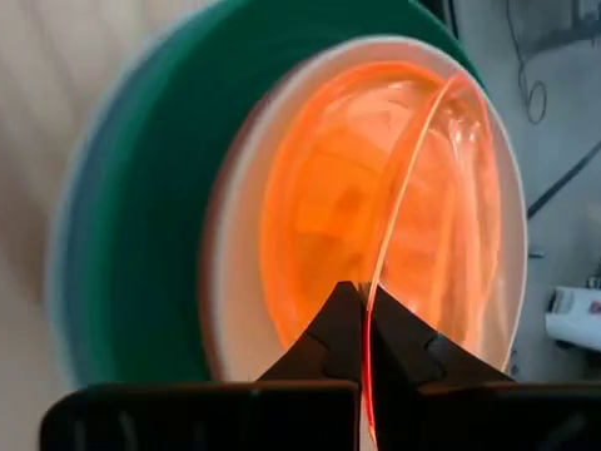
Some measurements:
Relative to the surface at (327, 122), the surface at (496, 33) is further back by 205.6 centimetres.
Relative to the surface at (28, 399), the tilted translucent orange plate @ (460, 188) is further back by 4.9 centimetres.
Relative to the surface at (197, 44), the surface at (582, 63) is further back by 298.1 centimetres.
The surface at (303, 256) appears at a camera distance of 15.0 centimetres.
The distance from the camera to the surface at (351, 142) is 16.2 centimetres.
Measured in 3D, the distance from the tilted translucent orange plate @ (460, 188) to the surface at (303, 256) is 9.1 centimetres.
